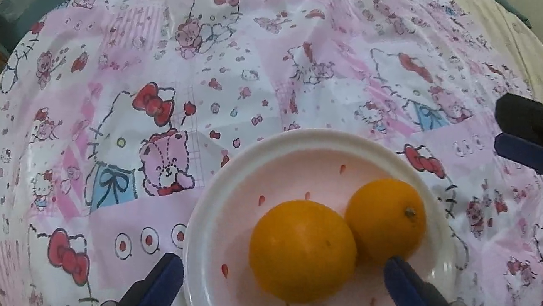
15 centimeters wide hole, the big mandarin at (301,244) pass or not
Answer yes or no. Yes.
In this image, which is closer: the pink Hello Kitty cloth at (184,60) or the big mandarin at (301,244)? Going with the big mandarin.
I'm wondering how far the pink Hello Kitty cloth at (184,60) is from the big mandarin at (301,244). Estimated: 24.0 centimeters.
